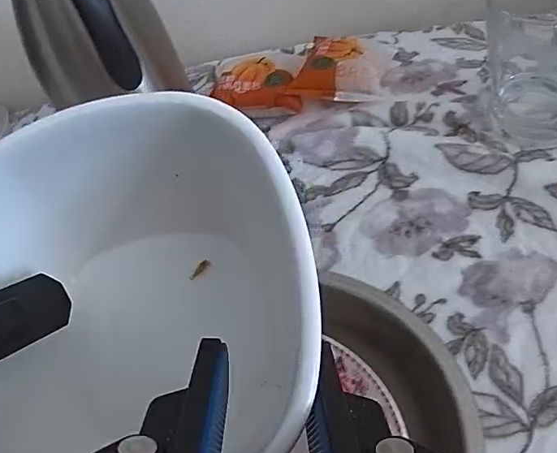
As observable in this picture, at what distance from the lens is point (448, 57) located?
0.47 m

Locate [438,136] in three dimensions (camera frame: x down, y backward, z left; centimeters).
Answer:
(-7.2, -38.3, -12.8)

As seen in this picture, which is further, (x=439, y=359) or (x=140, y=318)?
(x=439, y=359)

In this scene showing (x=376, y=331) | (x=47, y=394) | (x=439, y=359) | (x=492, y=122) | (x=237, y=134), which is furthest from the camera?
(x=492, y=122)

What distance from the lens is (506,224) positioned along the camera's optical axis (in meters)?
0.32

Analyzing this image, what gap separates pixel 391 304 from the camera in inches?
9.65

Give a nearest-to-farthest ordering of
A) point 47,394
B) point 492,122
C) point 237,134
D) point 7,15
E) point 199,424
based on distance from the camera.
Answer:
point 199,424, point 237,134, point 47,394, point 492,122, point 7,15

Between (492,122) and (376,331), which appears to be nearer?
(376,331)

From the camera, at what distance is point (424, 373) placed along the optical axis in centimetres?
22.1

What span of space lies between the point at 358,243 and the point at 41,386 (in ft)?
0.79

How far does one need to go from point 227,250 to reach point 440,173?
0.821 feet

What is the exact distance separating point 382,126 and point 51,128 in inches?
12.91

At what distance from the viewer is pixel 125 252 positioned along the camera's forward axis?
0.17 metres

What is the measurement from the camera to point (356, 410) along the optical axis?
9.2 cm

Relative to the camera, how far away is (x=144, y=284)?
0.555 feet

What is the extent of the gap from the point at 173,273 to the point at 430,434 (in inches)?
5.29

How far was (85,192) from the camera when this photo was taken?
0.15 metres

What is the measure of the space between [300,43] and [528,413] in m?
0.50

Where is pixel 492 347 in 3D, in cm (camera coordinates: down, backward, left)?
(7.0, -26.8, -12.5)

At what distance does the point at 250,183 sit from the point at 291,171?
11.32 inches

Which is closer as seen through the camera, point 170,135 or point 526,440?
point 170,135

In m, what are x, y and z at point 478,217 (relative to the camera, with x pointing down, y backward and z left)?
(-0.006, -0.331, -0.140)

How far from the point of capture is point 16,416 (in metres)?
0.13
